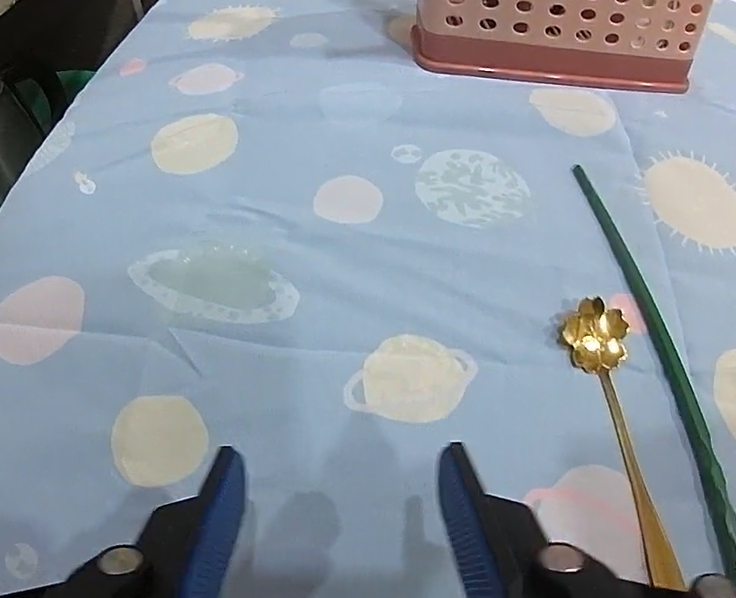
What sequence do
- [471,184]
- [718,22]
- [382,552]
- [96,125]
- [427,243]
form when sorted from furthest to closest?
[718,22]
[96,125]
[471,184]
[427,243]
[382,552]

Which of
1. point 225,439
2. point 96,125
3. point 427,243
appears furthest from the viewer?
point 96,125

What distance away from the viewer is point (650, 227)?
0.225m

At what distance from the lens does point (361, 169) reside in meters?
0.245

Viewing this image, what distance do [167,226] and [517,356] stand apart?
0.510ft

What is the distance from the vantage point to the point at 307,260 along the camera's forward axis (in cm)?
21.3

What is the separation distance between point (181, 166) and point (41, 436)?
0.472ft

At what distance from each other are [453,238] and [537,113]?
0.108 metres

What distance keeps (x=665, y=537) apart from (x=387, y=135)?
0.214 meters

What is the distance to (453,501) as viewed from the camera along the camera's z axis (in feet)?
0.343

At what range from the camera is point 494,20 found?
0.270m

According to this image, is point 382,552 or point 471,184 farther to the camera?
point 471,184

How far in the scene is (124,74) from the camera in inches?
12.09

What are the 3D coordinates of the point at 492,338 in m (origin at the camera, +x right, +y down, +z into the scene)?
(0.046, 0.014, 0.193)

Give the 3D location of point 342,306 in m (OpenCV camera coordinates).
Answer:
(-0.009, 0.003, 0.201)

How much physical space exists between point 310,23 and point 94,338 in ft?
0.848

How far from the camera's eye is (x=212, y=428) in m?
0.173

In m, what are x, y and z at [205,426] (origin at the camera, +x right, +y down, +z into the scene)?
(-0.055, 0.043, 0.173)

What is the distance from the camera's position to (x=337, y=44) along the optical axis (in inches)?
12.42

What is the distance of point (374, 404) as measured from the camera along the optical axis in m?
0.179

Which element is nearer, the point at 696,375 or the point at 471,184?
the point at 696,375

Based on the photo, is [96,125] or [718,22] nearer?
[96,125]

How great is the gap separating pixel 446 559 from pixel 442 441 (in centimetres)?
3.9
